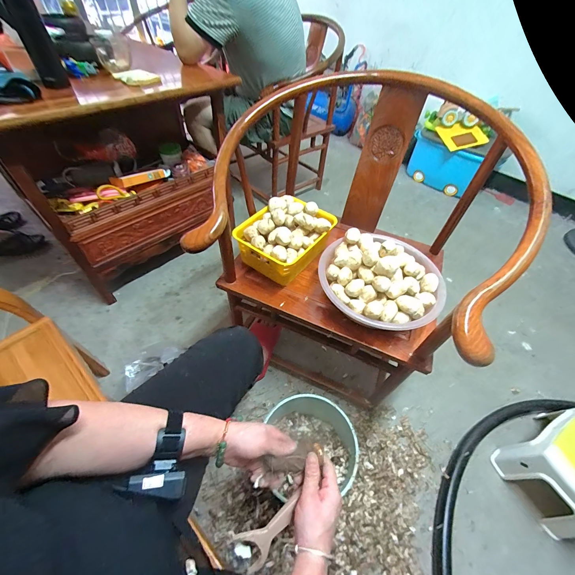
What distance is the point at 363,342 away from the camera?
64.4 cm

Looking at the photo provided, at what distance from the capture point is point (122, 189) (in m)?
0.982

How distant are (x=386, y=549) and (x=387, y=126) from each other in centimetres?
113.3

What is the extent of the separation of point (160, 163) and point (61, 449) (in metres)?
1.137

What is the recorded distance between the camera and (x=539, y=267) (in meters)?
1.431

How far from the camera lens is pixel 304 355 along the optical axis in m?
1.047

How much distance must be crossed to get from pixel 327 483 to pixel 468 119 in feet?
6.694

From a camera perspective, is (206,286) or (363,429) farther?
(206,286)

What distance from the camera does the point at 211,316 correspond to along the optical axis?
1101 mm

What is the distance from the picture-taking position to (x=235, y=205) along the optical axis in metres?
1.702

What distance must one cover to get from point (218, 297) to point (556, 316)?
5.076ft

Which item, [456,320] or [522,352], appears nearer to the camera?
[456,320]

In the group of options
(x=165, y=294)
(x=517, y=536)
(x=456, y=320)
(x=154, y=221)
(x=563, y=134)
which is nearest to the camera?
(x=456, y=320)

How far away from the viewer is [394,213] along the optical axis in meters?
1.631

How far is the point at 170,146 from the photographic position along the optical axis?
1.096 metres

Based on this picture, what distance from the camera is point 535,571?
0.698 metres

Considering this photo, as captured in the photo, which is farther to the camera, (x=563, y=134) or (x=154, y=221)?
(x=563, y=134)

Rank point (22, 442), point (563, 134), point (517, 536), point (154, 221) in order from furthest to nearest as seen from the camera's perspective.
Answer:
point (563, 134) → point (154, 221) → point (517, 536) → point (22, 442)

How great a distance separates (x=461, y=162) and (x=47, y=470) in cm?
206.3

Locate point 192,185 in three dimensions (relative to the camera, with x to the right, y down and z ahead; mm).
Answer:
(-391, -420, 1101)

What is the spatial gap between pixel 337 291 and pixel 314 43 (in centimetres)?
140.0

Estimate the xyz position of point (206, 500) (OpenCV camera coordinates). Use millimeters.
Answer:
(-221, 582, 735)

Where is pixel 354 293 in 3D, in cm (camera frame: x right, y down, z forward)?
(15.0, 1.3, 60.4)
